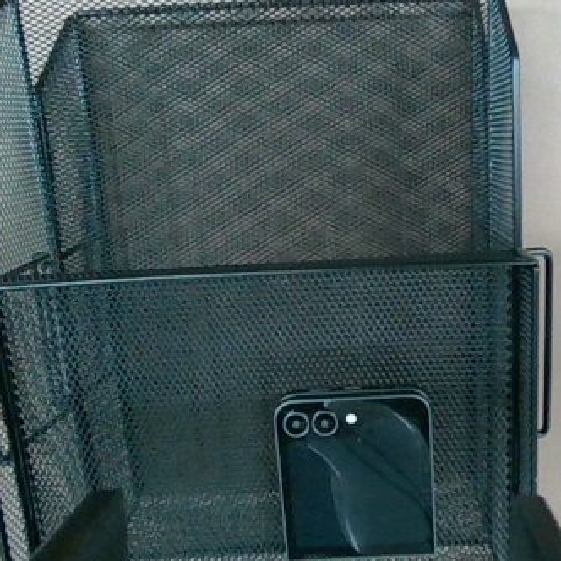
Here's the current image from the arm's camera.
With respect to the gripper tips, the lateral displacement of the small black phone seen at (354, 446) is 0.006 meters to the right.
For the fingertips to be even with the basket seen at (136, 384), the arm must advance 0.269 meters.
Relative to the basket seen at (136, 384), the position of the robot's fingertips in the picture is lower.
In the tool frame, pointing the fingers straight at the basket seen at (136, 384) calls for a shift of 0.141 meters to the left and 0.046 meters down.
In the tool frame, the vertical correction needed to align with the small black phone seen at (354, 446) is 0.036 meters down.
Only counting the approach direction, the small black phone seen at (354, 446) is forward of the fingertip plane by 0.133 meters.
